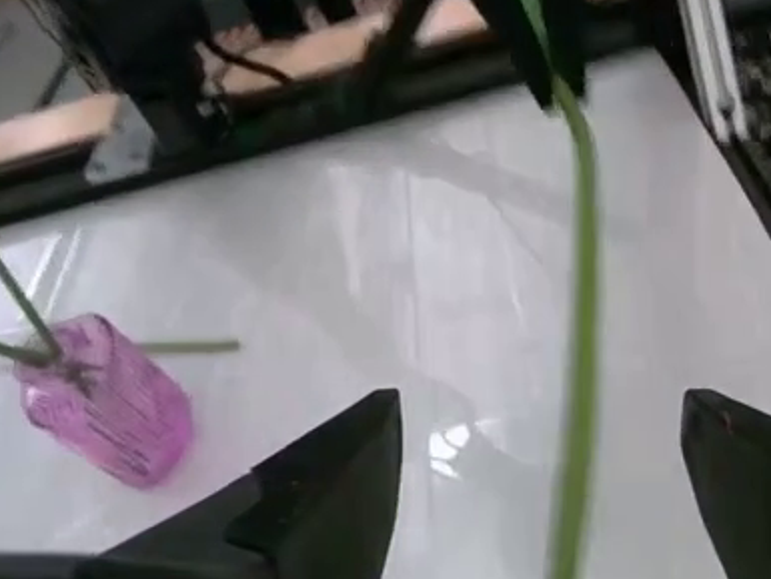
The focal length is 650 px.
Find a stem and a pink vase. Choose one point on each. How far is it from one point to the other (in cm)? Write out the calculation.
Stem: at (583, 363), depth ≈ 31.9 cm
Pink vase: at (103, 399), depth ≈ 30.3 cm
Offset across the image ≈ 22.9 cm
Depth offset = 31.9 - 30.3 = 1.6 cm
Straight-line distance = √(offset across the image² + depth offset²) = √(22.9² + 1.6²) = 23.0 cm
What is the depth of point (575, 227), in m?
0.377
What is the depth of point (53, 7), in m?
0.376
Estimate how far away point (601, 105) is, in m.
0.441
